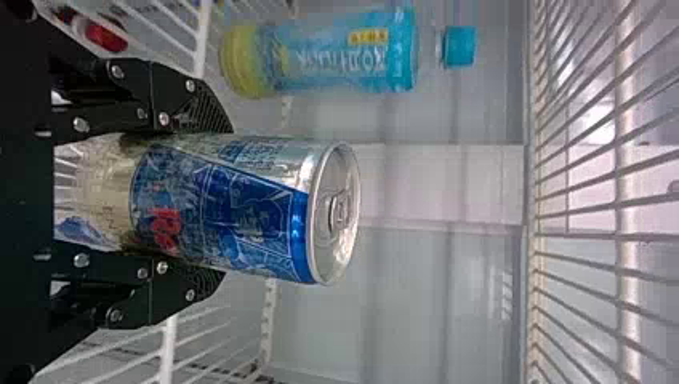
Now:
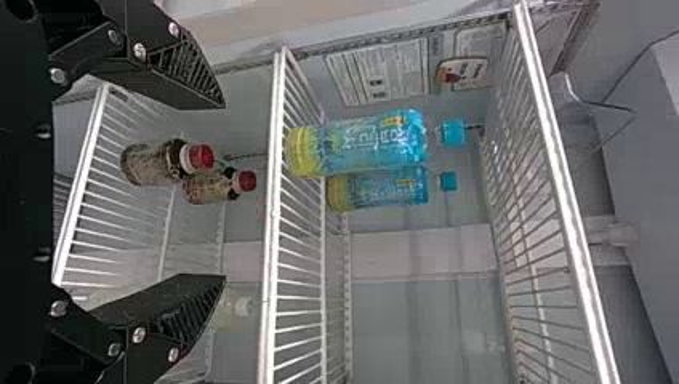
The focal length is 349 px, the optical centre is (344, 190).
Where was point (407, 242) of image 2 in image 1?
[379, 163]
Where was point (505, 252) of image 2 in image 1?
[546, 196]
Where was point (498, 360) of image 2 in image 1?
[497, 368]
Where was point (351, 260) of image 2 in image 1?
hidden
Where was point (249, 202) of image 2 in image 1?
hidden
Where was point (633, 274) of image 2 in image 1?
out of view
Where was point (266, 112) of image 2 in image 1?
out of view
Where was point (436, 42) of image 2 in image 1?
out of view
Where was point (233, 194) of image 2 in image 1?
hidden
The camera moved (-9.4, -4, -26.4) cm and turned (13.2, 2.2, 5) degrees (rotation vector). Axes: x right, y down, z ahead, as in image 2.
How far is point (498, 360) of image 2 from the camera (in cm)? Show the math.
Match in image 1: (497, 368)
Lens distortion: small
Without the rotation = (497, 368) rotated by (-13.2, -2.2, -5) degrees = (525, 463)
Disparity in y = 463 - 360 = 103 px
Pixels from centre = 463 - 190 = 273 px
Depth = (focal length * move down - pixels from centre * move ahead) / disparity = (349 * (-4) - 273 * (-26.4)) / 103 = (-1396 - (-7207.2)) / 103 = 5811.2 / 103 = 56.4 cm
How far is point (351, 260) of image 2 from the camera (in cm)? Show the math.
Match in image 1: hidden, so can't triangulate
Depth ~ 67.2 cm
